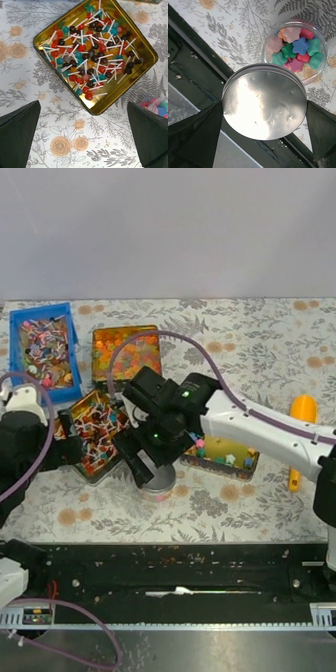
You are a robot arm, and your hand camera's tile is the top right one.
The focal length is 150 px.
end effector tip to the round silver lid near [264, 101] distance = 0.6 in
